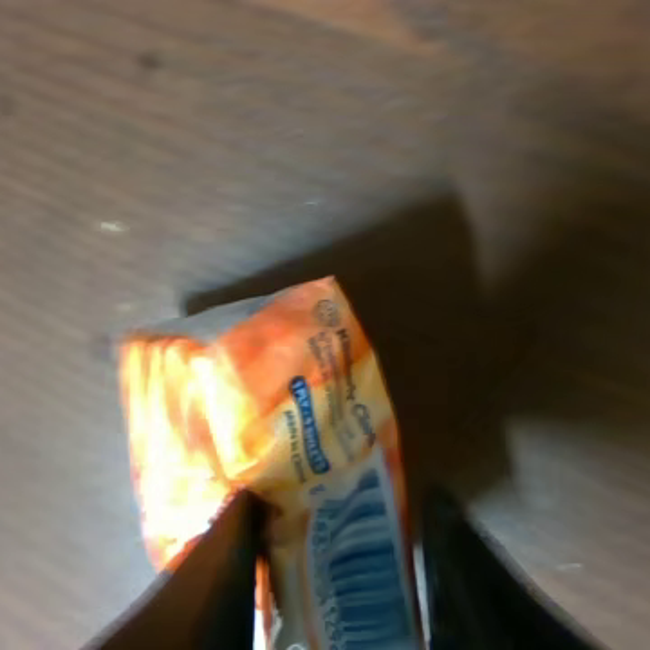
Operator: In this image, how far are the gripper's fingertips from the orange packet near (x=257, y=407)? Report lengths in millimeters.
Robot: ~27 millimeters.
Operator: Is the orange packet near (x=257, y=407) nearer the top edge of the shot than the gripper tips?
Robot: Yes.
